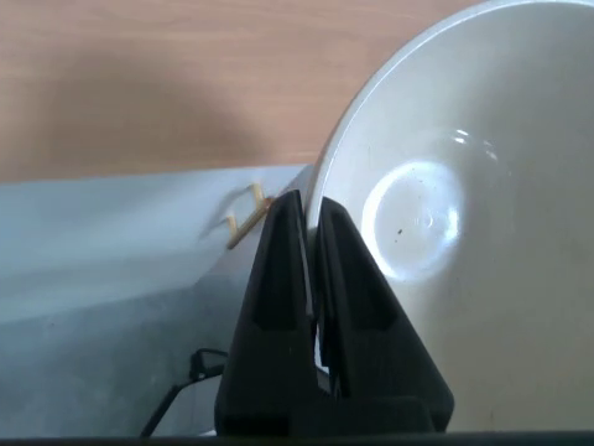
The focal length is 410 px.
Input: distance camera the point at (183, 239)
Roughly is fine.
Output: approximately 485 mm
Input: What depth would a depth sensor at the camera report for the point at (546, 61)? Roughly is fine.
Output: approximately 134 mm
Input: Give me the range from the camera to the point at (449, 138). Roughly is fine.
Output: approximately 162 mm
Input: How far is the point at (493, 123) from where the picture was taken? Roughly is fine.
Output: approximately 158 mm
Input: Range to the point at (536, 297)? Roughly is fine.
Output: approximately 164 mm
